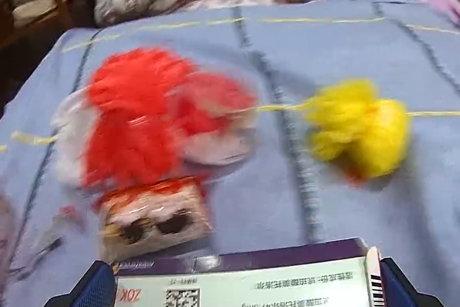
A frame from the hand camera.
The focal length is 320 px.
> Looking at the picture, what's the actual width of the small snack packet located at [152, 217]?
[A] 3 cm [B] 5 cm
A
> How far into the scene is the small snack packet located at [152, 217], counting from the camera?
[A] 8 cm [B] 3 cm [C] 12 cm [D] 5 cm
C
